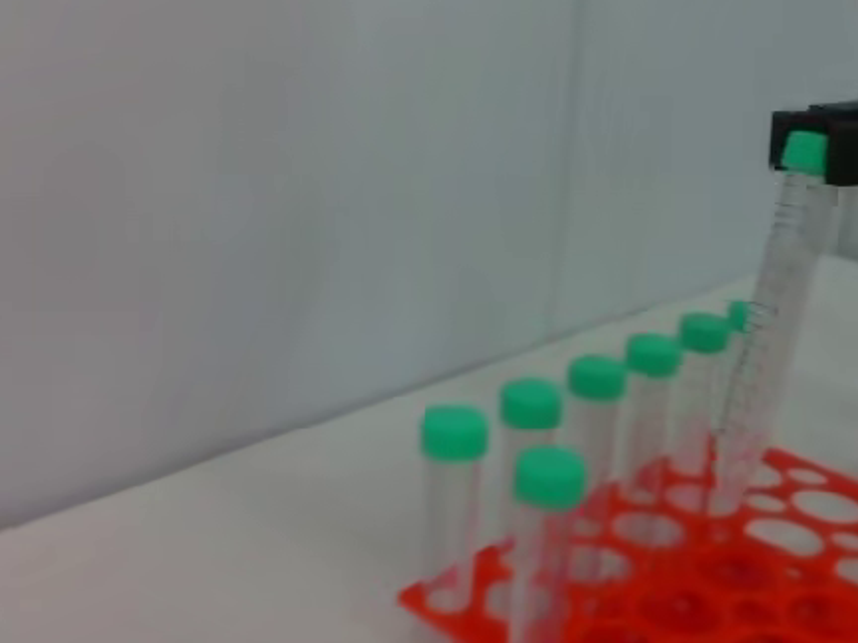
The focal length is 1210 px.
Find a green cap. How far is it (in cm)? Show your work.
Pixel: (549, 473)
Endpoints: (515, 479), (584, 479)
Size in the image = 584 − 515 = 69 px
Physical size ≈ 2.0 cm
Depth = focal length × physical size / size in the image = 1210 × 2.0 / 69 = 35.1 cm
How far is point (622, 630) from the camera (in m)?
0.387
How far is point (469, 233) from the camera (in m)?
0.664
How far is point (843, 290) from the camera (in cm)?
92.0
